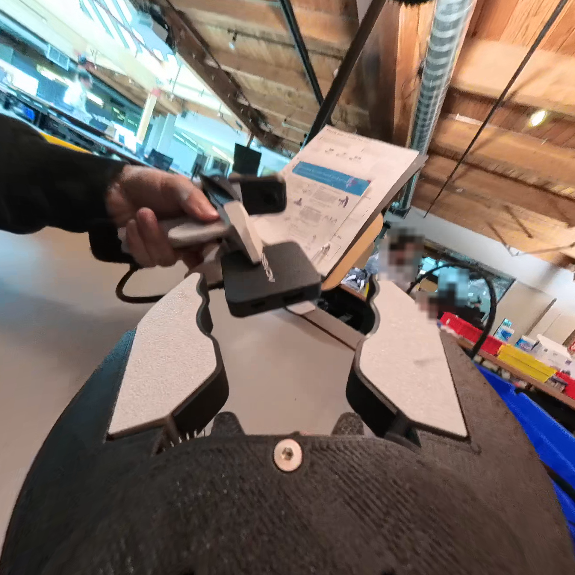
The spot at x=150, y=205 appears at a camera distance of 21.9 cm.
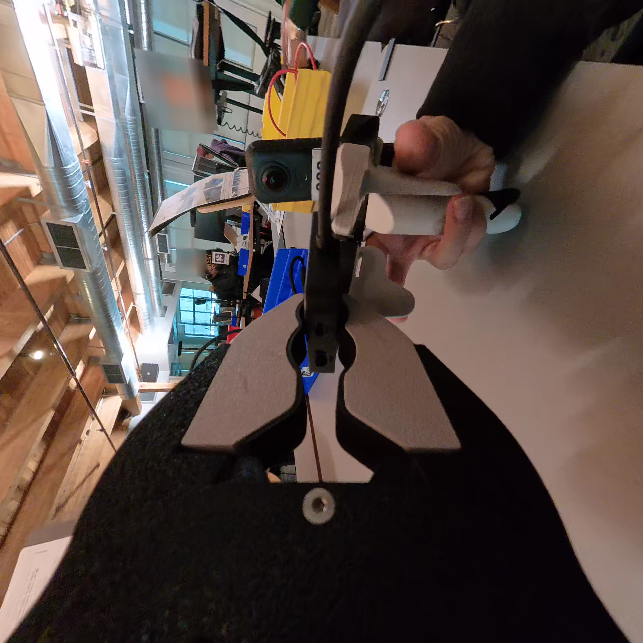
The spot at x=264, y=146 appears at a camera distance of 20.3 cm.
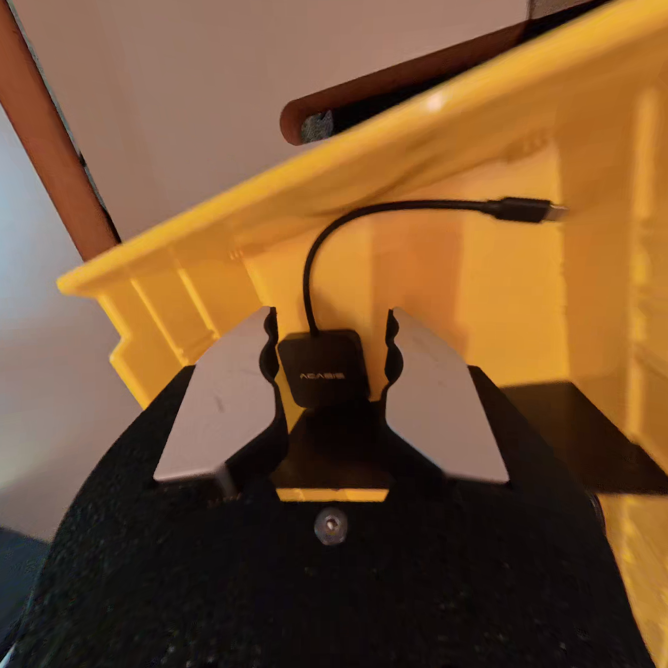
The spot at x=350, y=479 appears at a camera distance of 15.3 cm.
